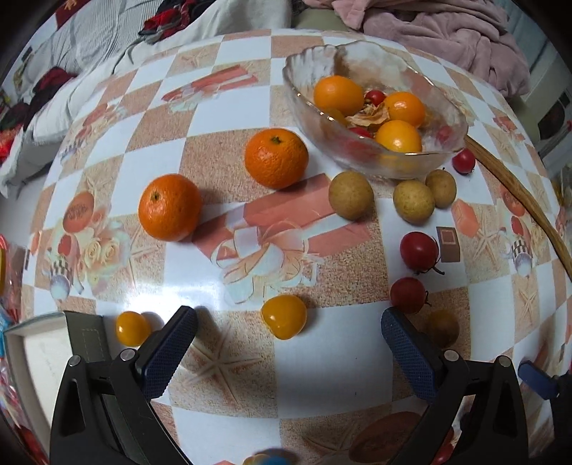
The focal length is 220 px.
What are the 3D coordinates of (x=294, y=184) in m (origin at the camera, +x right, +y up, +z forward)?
(0.004, 0.038, 0.135)

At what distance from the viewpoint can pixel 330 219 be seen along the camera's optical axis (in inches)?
5.05

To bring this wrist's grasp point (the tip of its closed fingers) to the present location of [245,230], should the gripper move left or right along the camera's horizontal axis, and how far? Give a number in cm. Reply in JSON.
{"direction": "left", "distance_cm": 2.4}

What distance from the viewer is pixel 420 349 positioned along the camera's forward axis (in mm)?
68

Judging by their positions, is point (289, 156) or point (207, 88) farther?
point (207, 88)

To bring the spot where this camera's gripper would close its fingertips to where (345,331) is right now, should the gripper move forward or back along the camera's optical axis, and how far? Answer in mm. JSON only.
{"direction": "back", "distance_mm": 21}

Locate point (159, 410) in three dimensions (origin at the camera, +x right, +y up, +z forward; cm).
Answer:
(-8.2, -10.6, 9.2)

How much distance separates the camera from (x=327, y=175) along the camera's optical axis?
13.7cm

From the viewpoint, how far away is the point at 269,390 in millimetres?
100

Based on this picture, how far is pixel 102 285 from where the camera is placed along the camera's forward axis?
0.115m

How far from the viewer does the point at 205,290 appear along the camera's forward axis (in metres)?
0.116

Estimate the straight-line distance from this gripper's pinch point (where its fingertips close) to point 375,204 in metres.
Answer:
0.082

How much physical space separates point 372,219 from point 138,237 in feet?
0.504

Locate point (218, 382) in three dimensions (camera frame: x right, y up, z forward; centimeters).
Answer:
(-3.9, -7.6, 10.1)

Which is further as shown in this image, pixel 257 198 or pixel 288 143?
pixel 257 198

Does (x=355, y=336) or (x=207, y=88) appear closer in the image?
(x=355, y=336)

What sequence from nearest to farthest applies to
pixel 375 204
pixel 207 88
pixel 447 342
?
pixel 447 342 < pixel 375 204 < pixel 207 88

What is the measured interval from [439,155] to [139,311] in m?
0.194

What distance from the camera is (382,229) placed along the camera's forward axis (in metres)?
0.127

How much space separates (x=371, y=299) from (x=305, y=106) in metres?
0.109

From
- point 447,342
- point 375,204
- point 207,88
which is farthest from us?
point 207,88

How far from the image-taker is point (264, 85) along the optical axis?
0.549ft

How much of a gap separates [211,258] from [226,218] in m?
0.026

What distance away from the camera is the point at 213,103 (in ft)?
0.528

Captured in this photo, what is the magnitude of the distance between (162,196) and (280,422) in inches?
5.45

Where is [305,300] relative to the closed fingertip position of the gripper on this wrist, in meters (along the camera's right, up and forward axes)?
(0.009, 0.005, -0.016)

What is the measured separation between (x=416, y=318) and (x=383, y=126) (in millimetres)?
120
